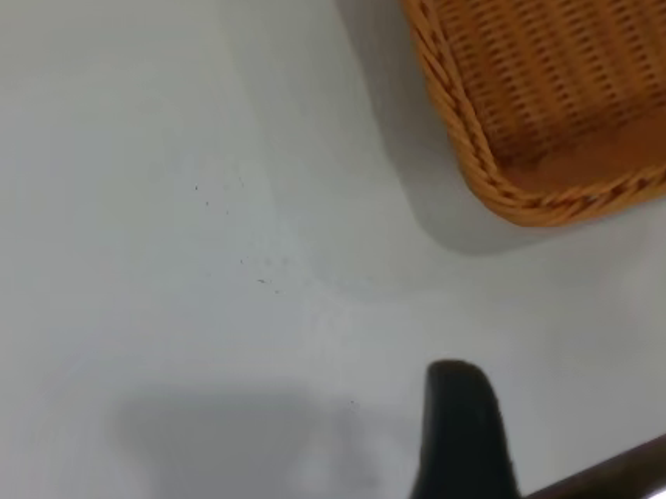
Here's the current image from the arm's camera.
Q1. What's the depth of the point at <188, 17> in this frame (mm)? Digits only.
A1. 502

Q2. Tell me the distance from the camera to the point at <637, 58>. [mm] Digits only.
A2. 496

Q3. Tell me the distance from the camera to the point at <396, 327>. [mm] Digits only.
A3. 488

